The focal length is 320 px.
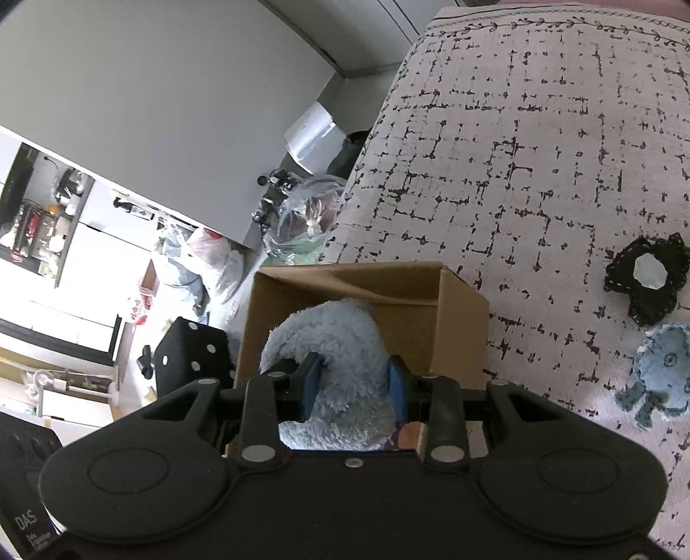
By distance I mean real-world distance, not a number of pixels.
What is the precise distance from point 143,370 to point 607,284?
217.2 cm

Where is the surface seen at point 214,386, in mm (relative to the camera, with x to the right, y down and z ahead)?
(-40, 30, 83)

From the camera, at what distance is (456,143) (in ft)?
0.916

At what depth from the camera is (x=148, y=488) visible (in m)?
0.039

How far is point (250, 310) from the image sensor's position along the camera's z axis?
0.242 metres

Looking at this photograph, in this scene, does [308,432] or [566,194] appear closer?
[308,432]

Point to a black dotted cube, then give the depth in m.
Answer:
[189,357], 1.002 m

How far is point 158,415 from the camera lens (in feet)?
0.219

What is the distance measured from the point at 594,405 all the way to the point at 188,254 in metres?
1.262

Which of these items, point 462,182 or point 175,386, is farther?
point 175,386

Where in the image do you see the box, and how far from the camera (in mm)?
(456,315), 163 mm

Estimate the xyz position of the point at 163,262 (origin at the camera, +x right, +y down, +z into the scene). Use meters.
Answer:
(-0.852, -0.092, 1.256)

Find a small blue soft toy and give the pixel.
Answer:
(660,371)

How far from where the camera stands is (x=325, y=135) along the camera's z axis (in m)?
1.040

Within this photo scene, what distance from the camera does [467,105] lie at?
280 mm

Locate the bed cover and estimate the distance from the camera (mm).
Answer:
(516, 151), 241 mm

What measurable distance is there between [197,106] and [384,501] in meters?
1.255

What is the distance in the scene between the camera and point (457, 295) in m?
0.165

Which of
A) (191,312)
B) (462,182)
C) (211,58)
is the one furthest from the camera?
(191,312)

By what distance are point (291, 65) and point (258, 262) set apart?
2.828 ft

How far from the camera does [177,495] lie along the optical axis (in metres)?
0.040
